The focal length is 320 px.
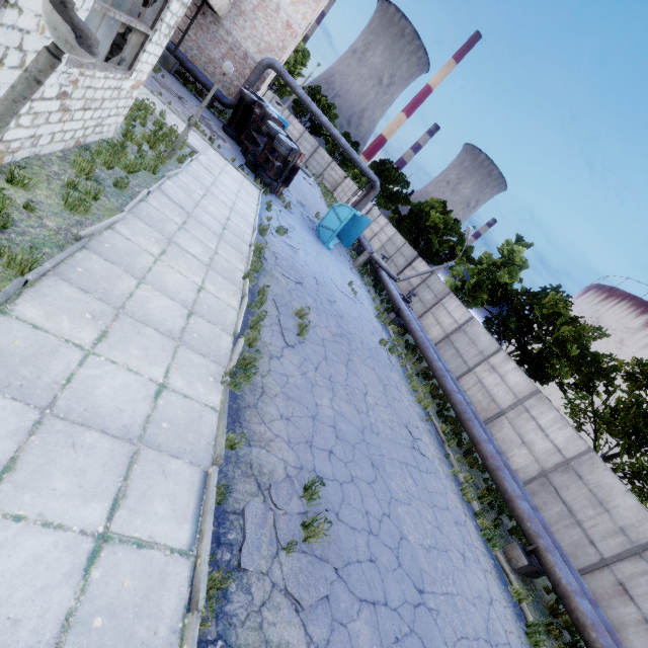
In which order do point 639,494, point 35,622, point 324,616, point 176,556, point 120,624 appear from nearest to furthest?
point 35,622 → point 120,624 → point 176,556 → point 324,616 → point 639,494

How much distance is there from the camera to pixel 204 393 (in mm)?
5195

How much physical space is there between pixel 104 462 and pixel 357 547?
13.7ft

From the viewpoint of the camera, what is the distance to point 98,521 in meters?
3.15

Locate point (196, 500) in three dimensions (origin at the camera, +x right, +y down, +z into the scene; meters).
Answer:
(-1.56, 2.17, 3.97)

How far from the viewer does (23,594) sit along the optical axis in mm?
2520

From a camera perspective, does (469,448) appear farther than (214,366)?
Yes

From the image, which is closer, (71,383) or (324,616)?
(71,383)

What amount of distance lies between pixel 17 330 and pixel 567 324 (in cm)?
2234

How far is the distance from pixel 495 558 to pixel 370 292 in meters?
14.5

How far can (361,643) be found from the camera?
4.33 meters

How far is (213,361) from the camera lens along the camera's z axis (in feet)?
19.2

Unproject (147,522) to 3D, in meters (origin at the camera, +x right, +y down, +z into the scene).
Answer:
(-1.86, 2.09, 3.41)

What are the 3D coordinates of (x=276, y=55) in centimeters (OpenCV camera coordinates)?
(-335, -1911, 2303)

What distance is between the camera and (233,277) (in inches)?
336

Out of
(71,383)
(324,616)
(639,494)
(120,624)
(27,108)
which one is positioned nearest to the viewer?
(120,624)

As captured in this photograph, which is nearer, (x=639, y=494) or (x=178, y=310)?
(x=178, y=310)

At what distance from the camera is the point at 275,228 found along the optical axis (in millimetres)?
14531

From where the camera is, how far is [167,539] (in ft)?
11.3

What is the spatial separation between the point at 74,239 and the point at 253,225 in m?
7.89

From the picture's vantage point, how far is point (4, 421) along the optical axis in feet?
10.2

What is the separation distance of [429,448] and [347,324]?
538 centimetres

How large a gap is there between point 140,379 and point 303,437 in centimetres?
314
